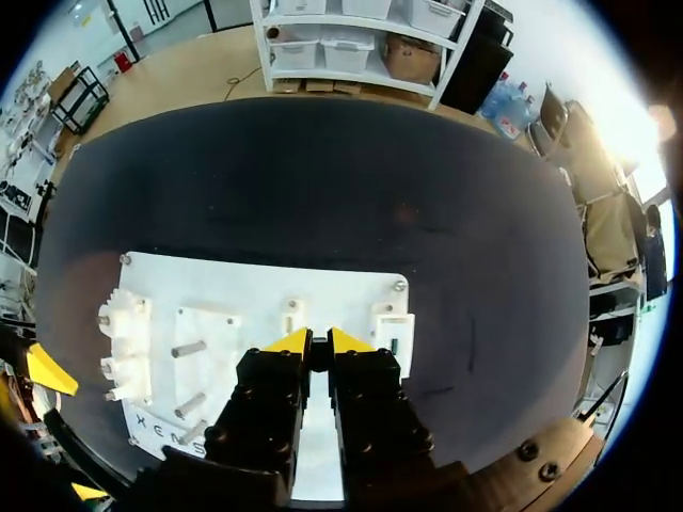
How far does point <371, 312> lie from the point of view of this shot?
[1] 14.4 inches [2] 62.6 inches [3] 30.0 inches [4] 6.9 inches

[4] 6.9 inches

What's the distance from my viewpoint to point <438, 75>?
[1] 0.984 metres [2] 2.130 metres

[1] 0.984 metres

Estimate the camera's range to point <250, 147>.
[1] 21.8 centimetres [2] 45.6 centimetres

[1] 21.8 centimetres

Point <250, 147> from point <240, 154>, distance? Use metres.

0.013 metres

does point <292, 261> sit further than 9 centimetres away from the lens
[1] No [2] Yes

[2] Yes

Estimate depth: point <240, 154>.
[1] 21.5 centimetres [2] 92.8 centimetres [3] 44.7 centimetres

[1] 21.5 centimetres

